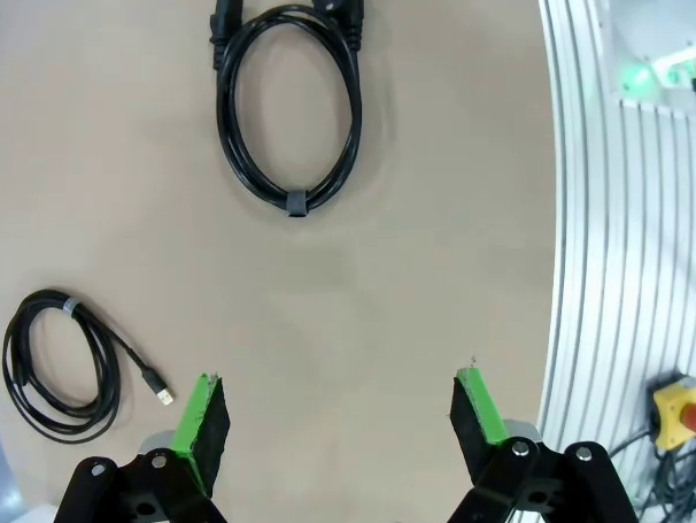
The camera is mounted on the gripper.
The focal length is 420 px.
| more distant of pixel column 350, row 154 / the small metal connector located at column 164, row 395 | The small metal connector located at column 164, row 395. |
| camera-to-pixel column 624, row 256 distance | 43 cm. |
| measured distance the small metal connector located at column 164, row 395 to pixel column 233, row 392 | 6 cm. |
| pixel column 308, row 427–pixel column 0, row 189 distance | 39 cm. |
